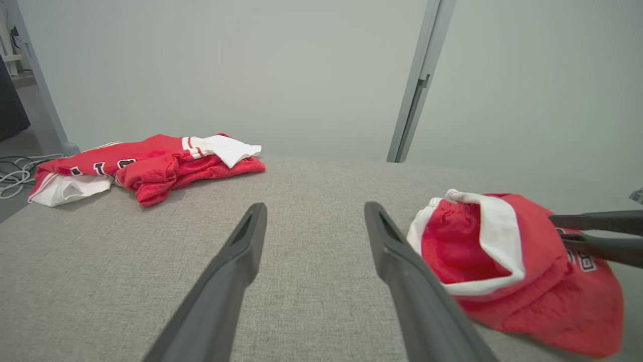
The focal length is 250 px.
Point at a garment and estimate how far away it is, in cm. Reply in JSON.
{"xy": [532, 288], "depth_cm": 17.3}
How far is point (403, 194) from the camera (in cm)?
35.5
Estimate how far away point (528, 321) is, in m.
0.180
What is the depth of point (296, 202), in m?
0.313
